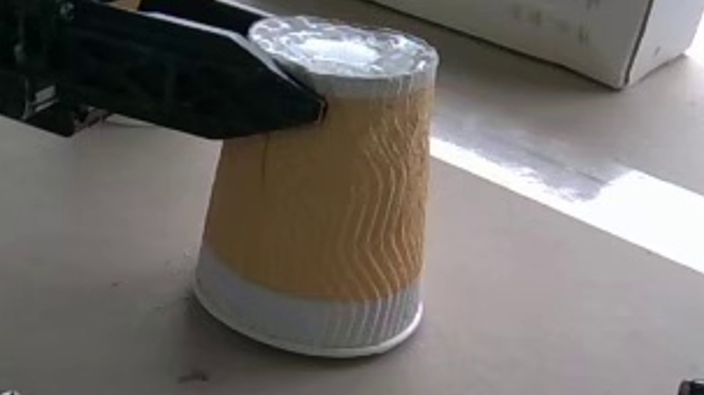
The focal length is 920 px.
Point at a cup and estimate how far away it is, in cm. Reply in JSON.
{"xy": [314, 224], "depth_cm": 27.2}
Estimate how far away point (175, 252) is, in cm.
32.5
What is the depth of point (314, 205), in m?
0.269
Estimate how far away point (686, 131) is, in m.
0.435
